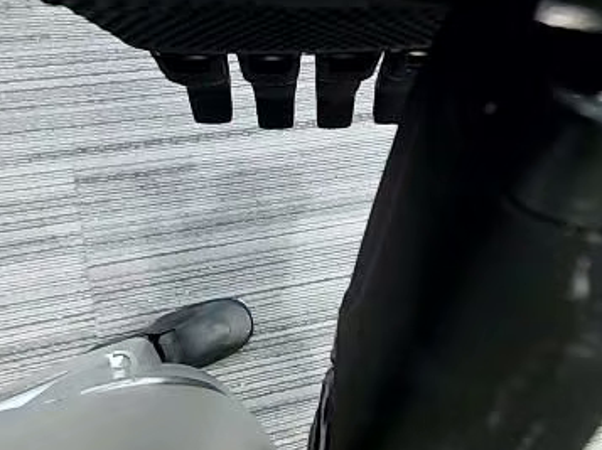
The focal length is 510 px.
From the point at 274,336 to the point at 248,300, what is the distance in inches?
2.00

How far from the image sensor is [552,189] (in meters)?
0.045

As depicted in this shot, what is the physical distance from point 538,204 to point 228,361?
0.585m

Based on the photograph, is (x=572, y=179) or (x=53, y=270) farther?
(x=53, y=270)

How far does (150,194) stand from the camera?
0.596 metres

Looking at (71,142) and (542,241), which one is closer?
(542,241)

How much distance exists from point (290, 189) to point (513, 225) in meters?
0.580

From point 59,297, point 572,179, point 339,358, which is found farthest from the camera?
point 59,297

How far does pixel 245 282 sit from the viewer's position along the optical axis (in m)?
0.608

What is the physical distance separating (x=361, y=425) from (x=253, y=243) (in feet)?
1.789

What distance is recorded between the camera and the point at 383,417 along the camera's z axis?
0.067 meters

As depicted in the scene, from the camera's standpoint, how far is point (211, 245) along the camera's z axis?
23.78 inches

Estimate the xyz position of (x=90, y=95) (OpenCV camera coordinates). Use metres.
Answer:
(-0.246, -0.152, 0.591)

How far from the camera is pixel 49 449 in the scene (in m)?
0.101

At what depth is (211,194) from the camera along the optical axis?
1.995 feet

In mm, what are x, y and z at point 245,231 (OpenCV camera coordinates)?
(-66, 7, 612)

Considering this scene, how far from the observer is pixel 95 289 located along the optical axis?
0.578 metres

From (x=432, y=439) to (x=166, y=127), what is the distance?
1.924 ft

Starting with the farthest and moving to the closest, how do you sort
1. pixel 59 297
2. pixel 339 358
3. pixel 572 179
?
pixel 59 297 > pixel 339 358 > pixel 572 179

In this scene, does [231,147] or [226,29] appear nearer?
[226,29]

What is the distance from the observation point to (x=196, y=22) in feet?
0.250

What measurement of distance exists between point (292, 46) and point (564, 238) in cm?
5.8

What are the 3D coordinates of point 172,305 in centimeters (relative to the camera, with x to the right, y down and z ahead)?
(-14.6, 9.1, 59.2)
